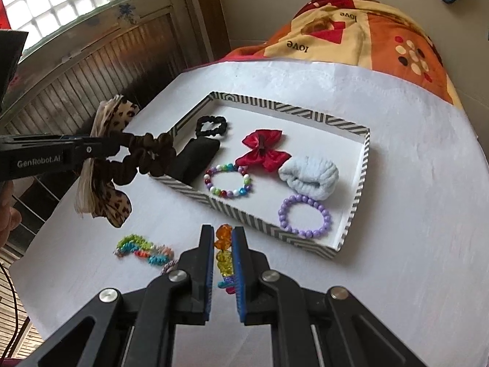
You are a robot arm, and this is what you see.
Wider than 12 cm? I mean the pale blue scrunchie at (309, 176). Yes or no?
No
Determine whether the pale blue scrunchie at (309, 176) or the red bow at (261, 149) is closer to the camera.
pale blue scrunchie
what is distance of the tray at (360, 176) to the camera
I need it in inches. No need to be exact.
11
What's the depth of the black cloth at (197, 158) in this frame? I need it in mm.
351
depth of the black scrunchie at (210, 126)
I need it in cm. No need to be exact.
44
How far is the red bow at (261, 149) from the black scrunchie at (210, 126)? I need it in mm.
143
